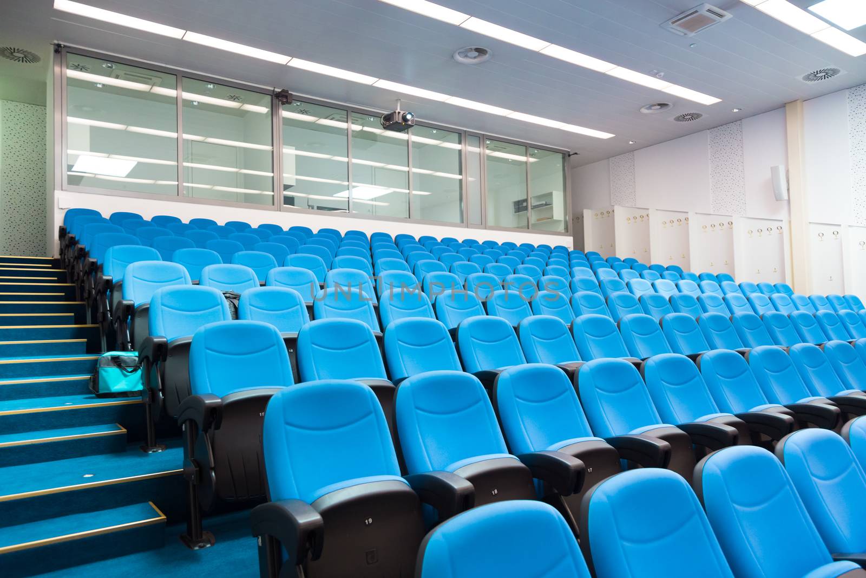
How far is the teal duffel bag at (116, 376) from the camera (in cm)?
262.3
